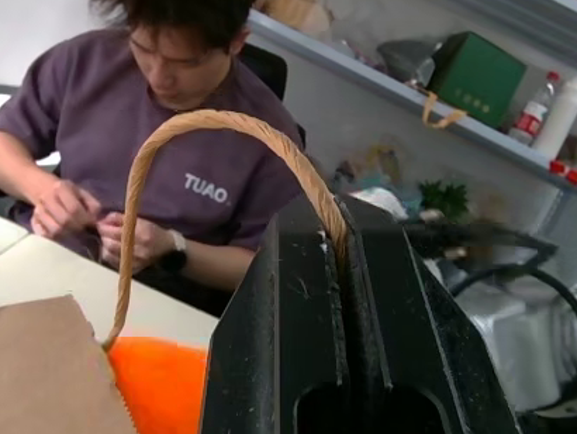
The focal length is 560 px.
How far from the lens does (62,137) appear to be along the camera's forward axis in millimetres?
916

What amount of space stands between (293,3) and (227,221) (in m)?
0.761

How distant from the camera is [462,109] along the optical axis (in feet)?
4.814

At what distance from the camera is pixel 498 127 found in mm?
1540

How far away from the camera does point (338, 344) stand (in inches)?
2.50

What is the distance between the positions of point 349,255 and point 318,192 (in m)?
0.015

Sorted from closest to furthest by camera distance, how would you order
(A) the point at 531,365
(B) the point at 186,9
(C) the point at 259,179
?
(A) the point at 531,365 → (B) the point at 186,9 → (C) the point at 259,179

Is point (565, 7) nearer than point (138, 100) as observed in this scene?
No

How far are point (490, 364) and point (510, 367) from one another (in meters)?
0.253

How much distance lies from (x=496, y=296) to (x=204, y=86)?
629 mm

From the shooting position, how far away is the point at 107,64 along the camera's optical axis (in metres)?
0.886

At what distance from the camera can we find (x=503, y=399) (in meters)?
0.063

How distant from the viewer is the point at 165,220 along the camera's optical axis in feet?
3.053

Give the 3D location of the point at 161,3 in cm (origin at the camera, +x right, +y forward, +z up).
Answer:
(-17.5, 74.1, 29.5)

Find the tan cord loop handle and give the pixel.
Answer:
[192,120]

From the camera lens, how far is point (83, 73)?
0.892 metres

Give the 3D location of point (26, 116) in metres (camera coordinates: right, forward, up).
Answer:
(-0.457, 0.940, 0.176)

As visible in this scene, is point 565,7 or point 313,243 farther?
point 565,7
